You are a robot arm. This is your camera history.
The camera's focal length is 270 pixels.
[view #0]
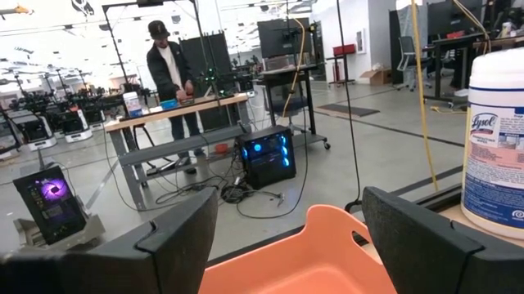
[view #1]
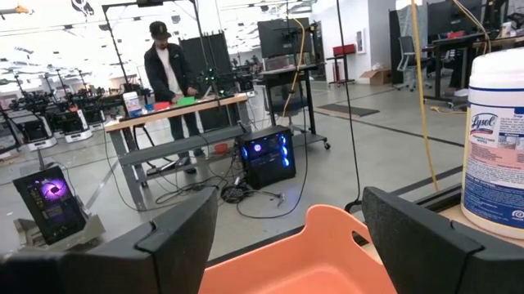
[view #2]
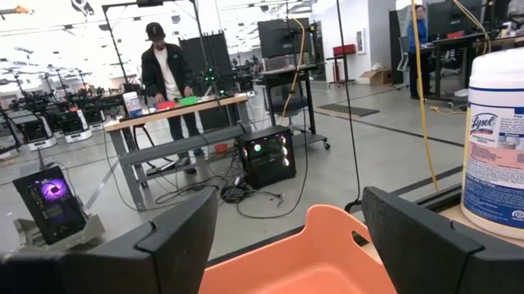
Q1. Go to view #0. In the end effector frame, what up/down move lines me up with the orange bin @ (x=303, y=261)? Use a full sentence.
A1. According to the wrist camera, the orange bin @ (x=303, y=261) sits relative to the claw's center line at 18.2 cm down.

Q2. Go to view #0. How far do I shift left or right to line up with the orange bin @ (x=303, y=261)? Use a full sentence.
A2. Measured left/right from the fingertips, the orange bin @ (x=303, y=261) sits 3.7 cm right.

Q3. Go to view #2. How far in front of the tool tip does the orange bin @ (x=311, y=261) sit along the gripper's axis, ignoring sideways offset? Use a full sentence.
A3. Looking down the gripper's axis, the fingertips are behind the orange bin @ (x=311, y=261) by 15.3 cm.

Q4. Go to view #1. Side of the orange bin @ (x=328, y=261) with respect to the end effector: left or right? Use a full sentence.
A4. The orange bin @ (x=328, y=261) is positioned to the gripper's right.

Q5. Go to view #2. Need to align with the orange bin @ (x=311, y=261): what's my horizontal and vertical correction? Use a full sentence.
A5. Before approaching the orange bin @ (x=311, y=261), the arm must first move 4.5 cm right and 17.7 cm down.

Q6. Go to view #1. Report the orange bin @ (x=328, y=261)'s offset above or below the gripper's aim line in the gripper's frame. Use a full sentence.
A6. In the gripper frame, the vertical correction needed to align with the orange bin @ (x=328, y=261) is 17.4 cm down.

